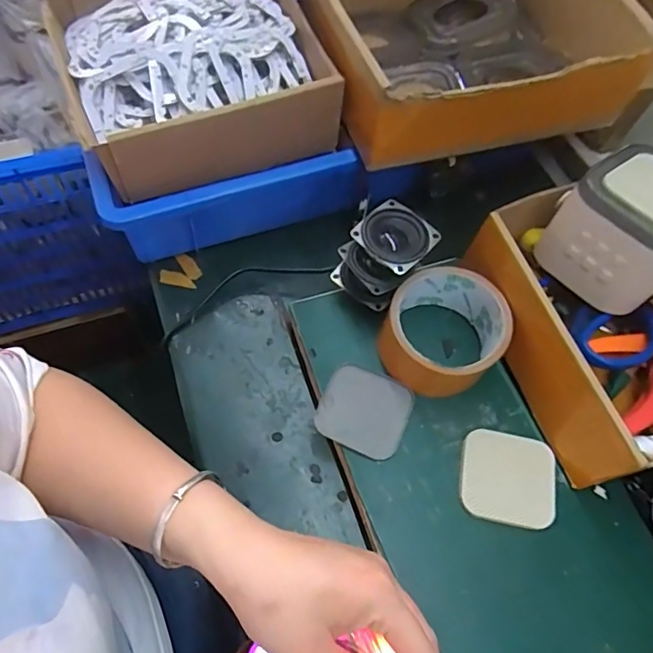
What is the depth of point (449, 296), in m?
0.360
